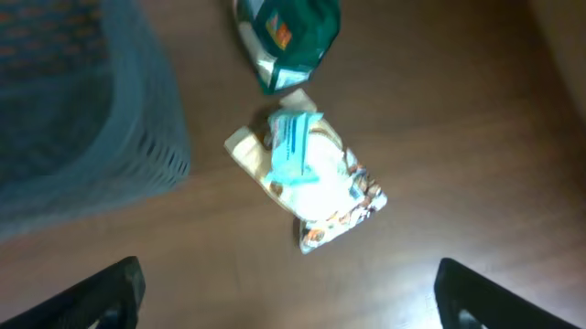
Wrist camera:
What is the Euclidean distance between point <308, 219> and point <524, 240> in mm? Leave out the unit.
332
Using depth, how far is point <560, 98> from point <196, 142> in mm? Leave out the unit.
614
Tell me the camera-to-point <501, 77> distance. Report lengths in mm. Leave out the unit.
506
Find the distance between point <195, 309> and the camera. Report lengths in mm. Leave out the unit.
427
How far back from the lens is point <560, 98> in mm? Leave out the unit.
498
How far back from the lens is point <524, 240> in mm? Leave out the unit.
448
